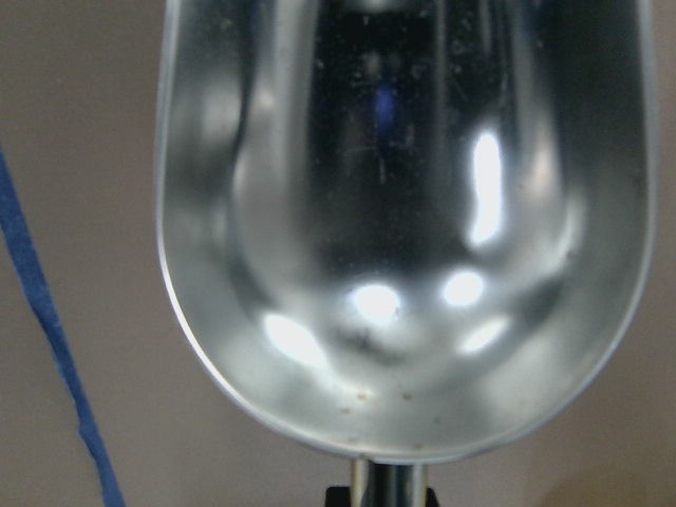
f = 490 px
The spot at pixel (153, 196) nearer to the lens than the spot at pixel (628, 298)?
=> No
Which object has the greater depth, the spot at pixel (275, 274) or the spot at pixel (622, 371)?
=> The spot at pixel (622, 371)
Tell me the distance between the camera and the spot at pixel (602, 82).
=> Approximately 14.2 cm
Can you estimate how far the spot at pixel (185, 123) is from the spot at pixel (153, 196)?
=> Approximately 3.7 cm
